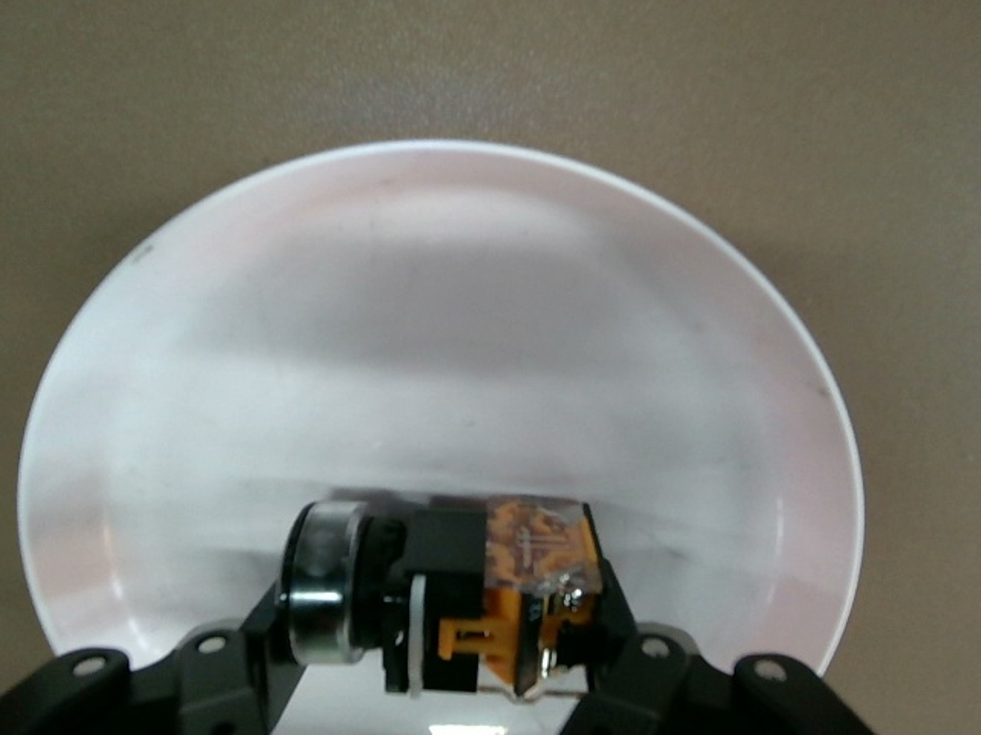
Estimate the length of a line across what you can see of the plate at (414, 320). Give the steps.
True size ≈ 16.3 cm
Edge pixels: (35, 400), (844, 407)
Size in the image = √((844 − 35)² + (407 − 400)²) = 809 px
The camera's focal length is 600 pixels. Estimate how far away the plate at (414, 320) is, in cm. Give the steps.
Depth = focal length × true size ÷ size in the image = 600 × 16.3 ÷ 809 = 12.1 cm
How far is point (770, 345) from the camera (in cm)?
12.2
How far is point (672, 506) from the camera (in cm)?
14.6
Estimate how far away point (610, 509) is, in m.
0.15
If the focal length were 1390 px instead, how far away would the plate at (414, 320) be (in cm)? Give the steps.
Depth = focal length × true size ÷ size in the image = 1390 × 16.3 ÷ 809 = 28.0 cm
